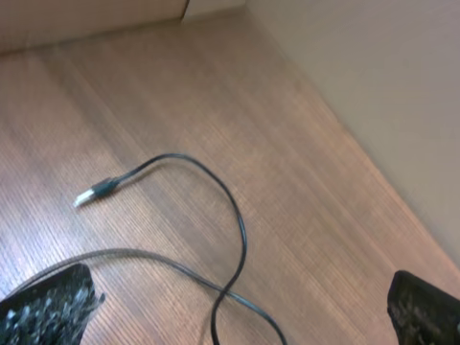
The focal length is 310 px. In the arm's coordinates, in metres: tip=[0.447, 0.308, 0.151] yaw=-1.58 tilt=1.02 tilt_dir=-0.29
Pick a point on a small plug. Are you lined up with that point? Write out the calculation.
Small plug: pixel (102, 190)
Going straight down, the gripper lands at: (150, 316)
Gap right in the picture ≈ -0.053 m
Gap up in the picture ≈ 0.091 m
Picture right, in the arm's axes = (cos(yaw), sin(yaw)) = (cos(-1.58), sin(-1.58)) = (-0.009, -1.000)
Picture up, in the arm's axes = (-sin(yaw), cos(yaw)) = (1.000, -0.009)
Move = gap right × picture right + gap up × picture up = -0.053 × (-0.009, -1.000) + 0.091 × (1.000, -0.009) = (0.091, 0.052) m
Target = tip + move = (0.447, 0.308) + (0.091, 0.052) = (0.538, 0.360) m
Distance to move = √(0.091² + 0.052²) = 0.105 m
Lined up (within 0.02 m)? 0.105 ≥ 0.02, so no
